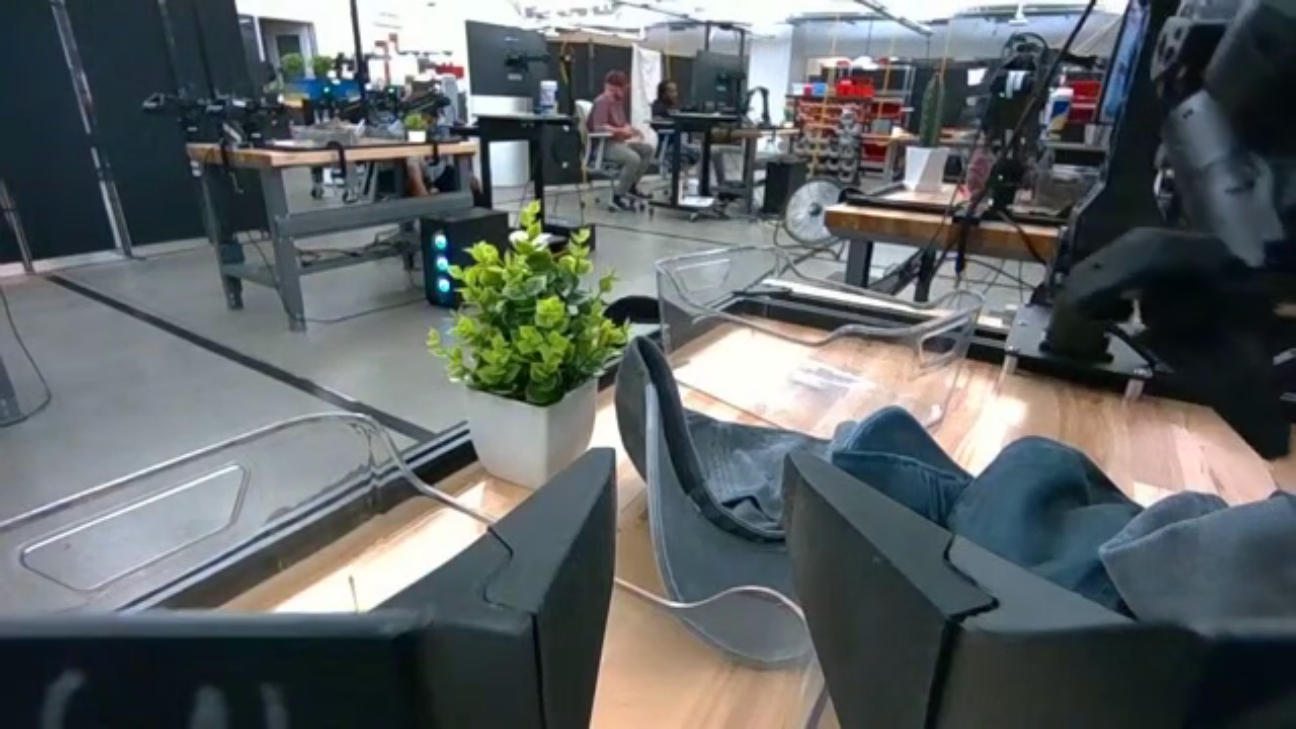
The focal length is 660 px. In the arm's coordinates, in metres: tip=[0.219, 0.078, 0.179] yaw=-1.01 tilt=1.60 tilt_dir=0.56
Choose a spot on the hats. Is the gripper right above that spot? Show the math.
Hats: pixel (697, 588)
Where the gripper would land: below the picture
Offset right in the picture: about 0.020 m
Offset up in the picture: about 0.182 m
Picture right, in the arm's axes = (cos(yaw), sin(yaw)) = (cos(-1.01), sin(-1.01)) = (0.532, -0.847)
Picture up, in the arm's axes = (-sin(yaw), cos(yaw)) = (0.847, 0.532)
Move = offset right * picture right + offset up * picture up = 0.020 * (0.532, -0.847) + 0.182 * (0.847, 0.532) = (0.165, 0.080) m
Target = tip + move = (0.219, 0.078) + (0.165, 0.080) = (0.384, 0.158) m
Distance to move = sqrt(0.165^2 + 0.080^2) = 0.183 m
Lined up (within 0.02 m)? 0.183 >= 0.02, so no
